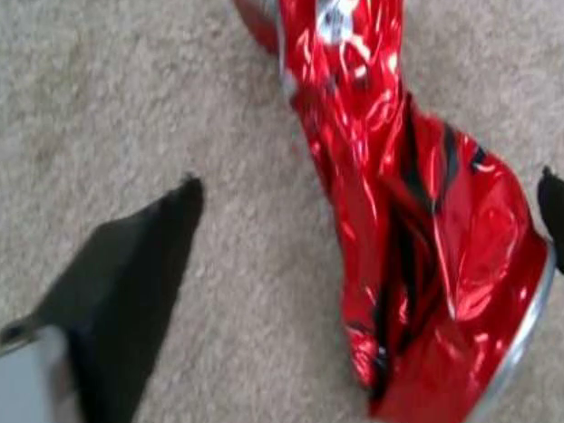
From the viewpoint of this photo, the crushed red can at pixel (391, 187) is eleven centimetres away.
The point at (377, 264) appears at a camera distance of eleven centimetres.
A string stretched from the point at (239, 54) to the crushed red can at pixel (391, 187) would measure eight centimetres.
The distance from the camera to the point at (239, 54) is sixteen centimetres.
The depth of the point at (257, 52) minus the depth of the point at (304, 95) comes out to four centimetres.
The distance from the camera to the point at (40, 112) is sixteen centimetres.
